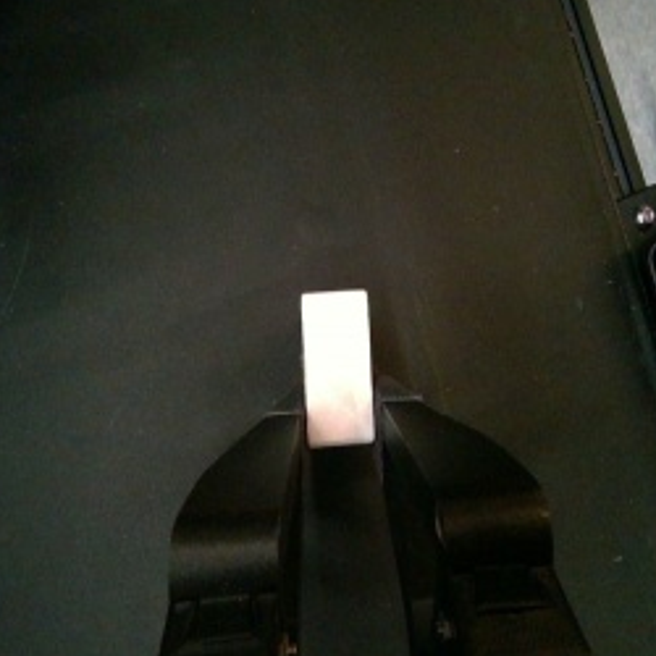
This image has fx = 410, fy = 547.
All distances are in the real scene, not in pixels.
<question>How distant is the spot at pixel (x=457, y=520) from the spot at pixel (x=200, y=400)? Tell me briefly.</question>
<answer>Looks like 11.7 cm.</answer>
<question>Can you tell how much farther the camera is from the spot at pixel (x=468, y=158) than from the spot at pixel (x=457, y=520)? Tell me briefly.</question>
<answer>Something like 10.6 cm.</answer>
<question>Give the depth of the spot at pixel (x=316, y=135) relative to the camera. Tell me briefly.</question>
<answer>Approximately 17.5 cm.</answer>
